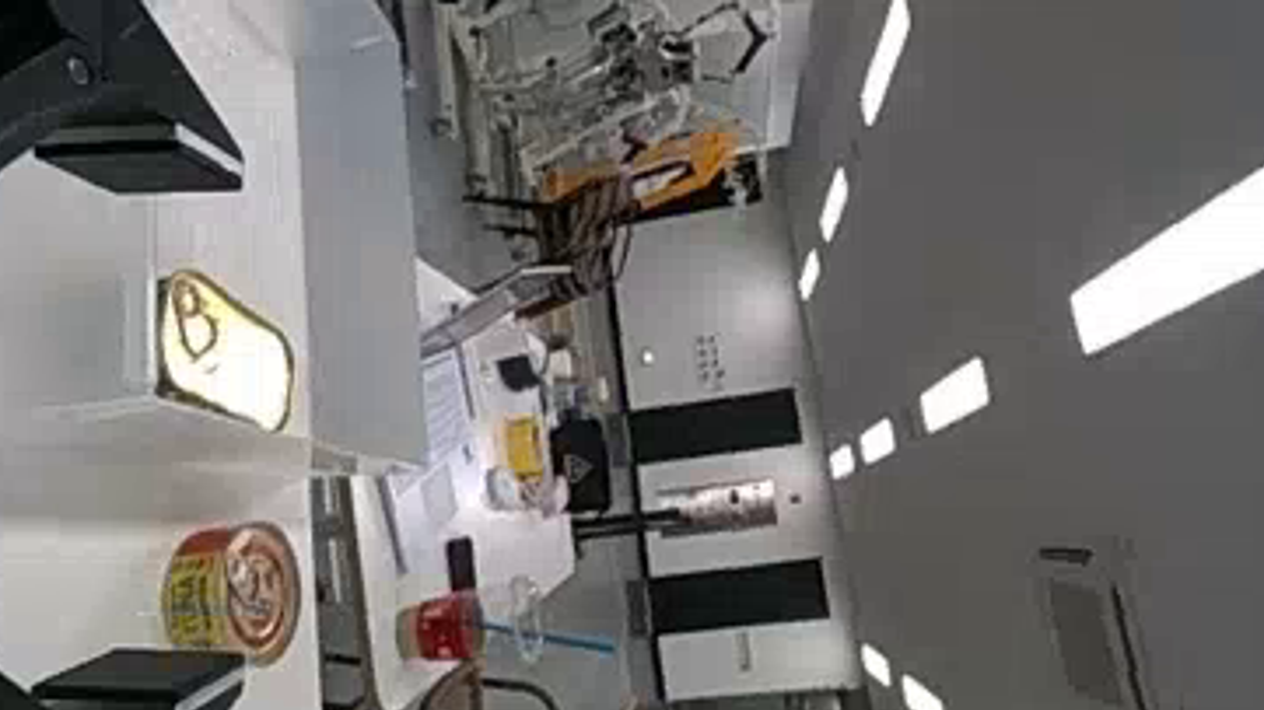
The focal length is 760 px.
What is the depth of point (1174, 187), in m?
2.526
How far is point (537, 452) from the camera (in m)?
1.536
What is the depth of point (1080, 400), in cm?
330.0
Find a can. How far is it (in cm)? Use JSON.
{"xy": [229, 592], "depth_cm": 37.5}
